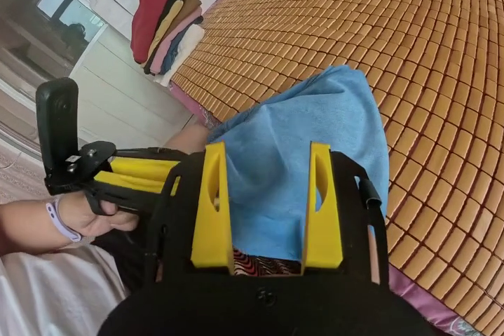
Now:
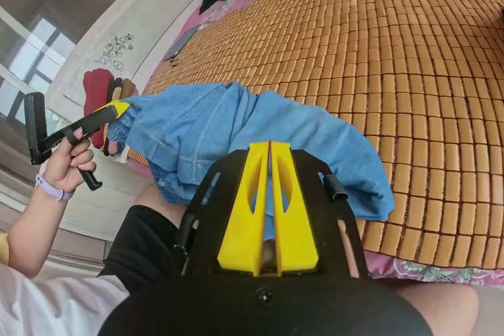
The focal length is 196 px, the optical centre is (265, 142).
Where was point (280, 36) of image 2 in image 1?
[405, 3]
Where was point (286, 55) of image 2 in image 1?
[413, 29]
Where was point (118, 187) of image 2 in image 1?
[151, 108]
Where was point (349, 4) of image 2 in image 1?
[487, 9]
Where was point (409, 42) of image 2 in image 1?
out of view
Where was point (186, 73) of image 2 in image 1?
[266, 4]
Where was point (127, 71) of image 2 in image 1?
out of view
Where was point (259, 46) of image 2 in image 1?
[375, 4]
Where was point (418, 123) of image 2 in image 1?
out of view
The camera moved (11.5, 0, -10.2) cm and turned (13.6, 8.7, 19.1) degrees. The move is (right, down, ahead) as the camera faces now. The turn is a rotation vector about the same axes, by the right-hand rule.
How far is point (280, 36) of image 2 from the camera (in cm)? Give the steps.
Same point in image 1: (405, 3)
Lens distortion: too large to triangulate
Estimated depth ≈ 53.2 cm
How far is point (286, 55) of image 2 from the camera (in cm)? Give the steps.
Same point in image 1: (413, 29)
Lens distortion: too large to triangulate
Estimated depth ≈ 47.5 cm
